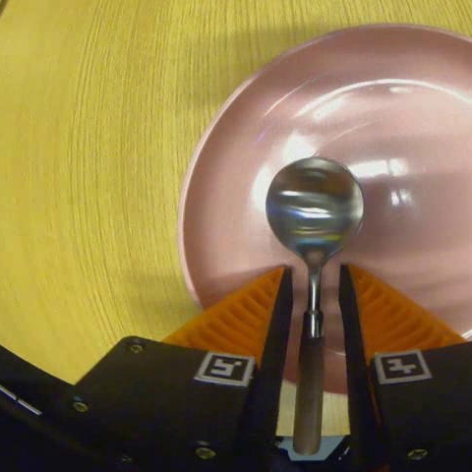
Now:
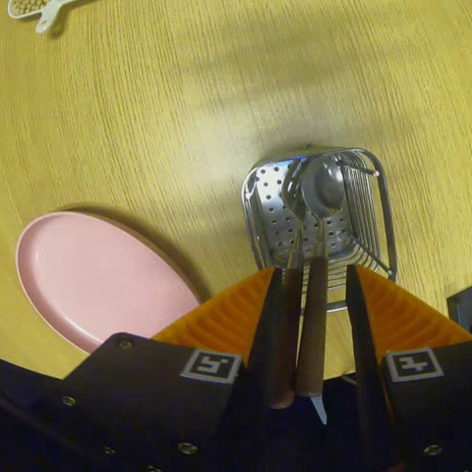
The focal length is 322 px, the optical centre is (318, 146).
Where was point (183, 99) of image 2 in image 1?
out of view
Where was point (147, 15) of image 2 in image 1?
out of view
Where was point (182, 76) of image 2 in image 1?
out of view
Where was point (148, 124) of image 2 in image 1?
out of view
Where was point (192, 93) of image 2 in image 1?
out of view
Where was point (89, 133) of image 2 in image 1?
out of view
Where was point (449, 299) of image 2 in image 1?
out of view
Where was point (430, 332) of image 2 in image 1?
on the gripper
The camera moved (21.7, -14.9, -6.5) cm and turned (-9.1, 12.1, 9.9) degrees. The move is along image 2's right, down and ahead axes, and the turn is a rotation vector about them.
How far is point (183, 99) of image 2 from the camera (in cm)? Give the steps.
In image 1: out of view, so can't triangulate
Estimated depth ≈ 25.4 cm
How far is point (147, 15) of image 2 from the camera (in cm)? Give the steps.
In image 1: out of view, so can't triangulate
Estimated depth ≈ 24.9 cm
